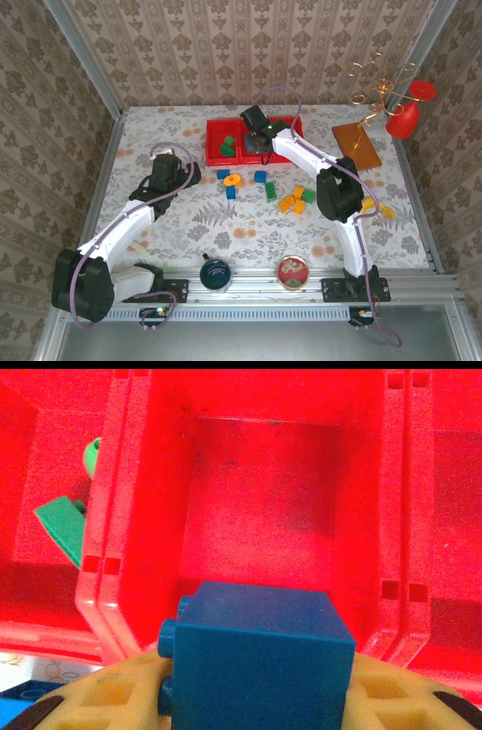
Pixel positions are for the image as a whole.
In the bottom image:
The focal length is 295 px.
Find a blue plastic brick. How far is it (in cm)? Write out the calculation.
Location: (256, 658)
Edge pixels: (161, 656), (353, 656)
Apparent span = 353 - 161 = 192 px
Actual span ≈ 4.4 cm
Depth = focal length × actual span / apparent span = 295 × 4.4 / 192 = 6.8 cm
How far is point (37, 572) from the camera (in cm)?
20.1
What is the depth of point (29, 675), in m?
0.20
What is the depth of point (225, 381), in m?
0.17
